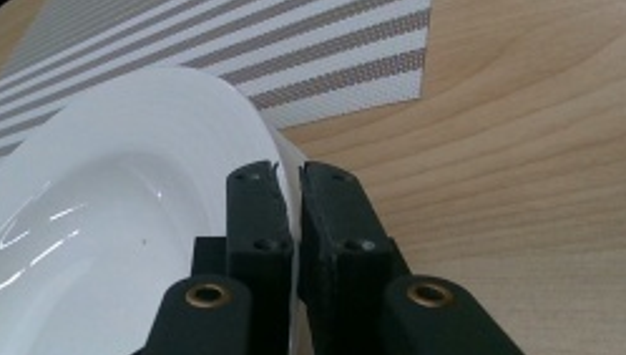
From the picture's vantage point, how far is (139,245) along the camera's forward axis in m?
0.189

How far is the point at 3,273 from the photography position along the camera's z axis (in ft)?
0.688

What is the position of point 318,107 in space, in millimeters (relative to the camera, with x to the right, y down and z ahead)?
(1, -29, 231)

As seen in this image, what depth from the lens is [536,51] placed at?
0.192 meters

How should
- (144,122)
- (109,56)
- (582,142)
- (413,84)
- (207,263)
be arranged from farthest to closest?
(109,56) > (413,84) > (144,122) > (582,142) > (207,263)

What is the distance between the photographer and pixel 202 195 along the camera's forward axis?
0.162 metres

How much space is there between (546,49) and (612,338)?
9.8cm

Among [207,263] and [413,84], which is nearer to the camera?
[207,263]

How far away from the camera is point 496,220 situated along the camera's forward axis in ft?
0.538

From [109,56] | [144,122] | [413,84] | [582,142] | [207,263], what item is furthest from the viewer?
[109,56]

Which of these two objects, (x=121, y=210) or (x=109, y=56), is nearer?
(x=121, y=210)

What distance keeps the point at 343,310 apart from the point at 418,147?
0.407 ft

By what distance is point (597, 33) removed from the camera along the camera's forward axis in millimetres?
184

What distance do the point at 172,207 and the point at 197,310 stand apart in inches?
4.73

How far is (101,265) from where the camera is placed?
19.6cm

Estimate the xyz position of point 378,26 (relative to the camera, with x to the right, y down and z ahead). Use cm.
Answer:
(2.7, -6.5, 24.2)

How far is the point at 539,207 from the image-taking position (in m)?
0.160

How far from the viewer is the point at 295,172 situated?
12.7cm

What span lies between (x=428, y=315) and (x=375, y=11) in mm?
202

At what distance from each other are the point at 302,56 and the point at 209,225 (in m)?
0.124

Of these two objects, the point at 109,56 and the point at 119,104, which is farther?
the point at 109,56

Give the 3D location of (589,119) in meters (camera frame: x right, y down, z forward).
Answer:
(0.079, -0.017, 0.168)

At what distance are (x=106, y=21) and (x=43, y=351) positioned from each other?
31.5 centimetres
